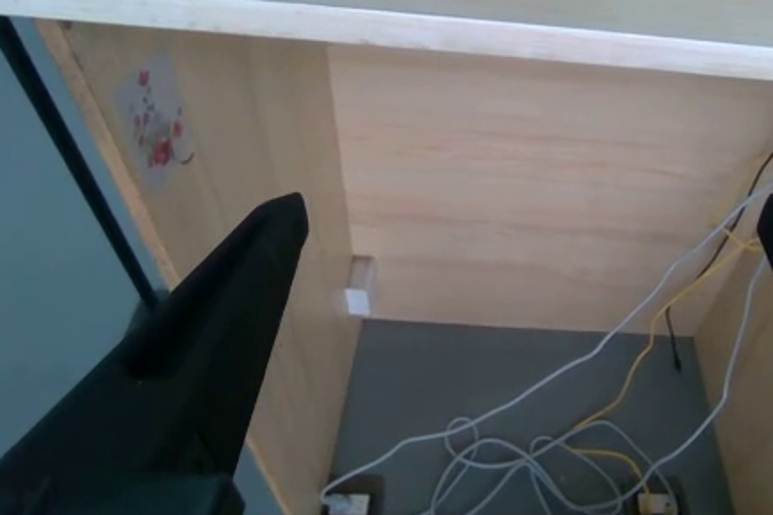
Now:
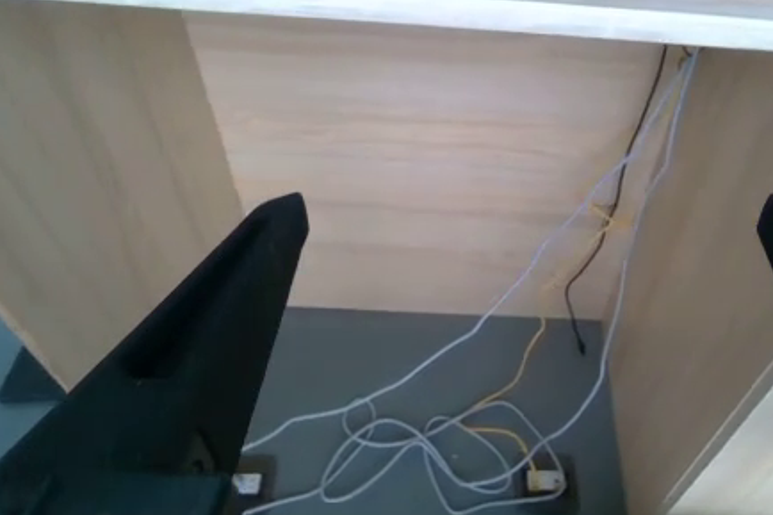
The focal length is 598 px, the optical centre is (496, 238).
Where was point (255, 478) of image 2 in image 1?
[364, 499]
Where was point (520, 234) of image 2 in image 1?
[630, 252]
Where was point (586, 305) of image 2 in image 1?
[684, 323]
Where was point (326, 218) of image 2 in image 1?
[438, 233]
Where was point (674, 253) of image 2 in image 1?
out of view
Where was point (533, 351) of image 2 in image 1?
[630, 369]
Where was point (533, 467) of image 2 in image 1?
[646, 491]
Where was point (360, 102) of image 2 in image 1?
[493, 120]
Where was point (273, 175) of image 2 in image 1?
[387, 191]
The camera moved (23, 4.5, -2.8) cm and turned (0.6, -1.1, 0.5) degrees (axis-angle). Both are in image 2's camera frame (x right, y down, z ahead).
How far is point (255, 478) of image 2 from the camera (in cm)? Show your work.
Match in image 1: (364, 499)
Lens distortion: small
Corrected for the turn = (364, 499) rotated by (-0.6, 1.1, -0.5) degrees = (378, 507)
Shift in x = 378 − 255 = 123 px
Pixels from centre = 378 − 496 = -118 px
Depth = (focal length × move right − pixels from centre × move ahead) ÷ shift = (598 × 23 − (-118) × (-2.8)) ÷ 123 = (13754 − 330.4) ÷ 123 = 13423.6 ÷ 123 = 109.1 cm
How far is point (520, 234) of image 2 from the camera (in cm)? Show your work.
Match in image 1: (630, 252)
Lens distortion: small
Corrected for the turn = (630, 252) rotated by (-0.6, 1.1, -0.5) degrees = (642, 257)
Shift in x = 642 − 520 = 122 px
Pixels from centre = 642 − 496 = 146 px
Depth = (focal length × move right − pixels from centre × move ahead) ÷ shift = (598 × 23 − 146 × (-2.8)) ÷ 122 = (13754 − (-408.8)) ÷ 122 = 14162.8 ÷ 122 = 116.1 cm
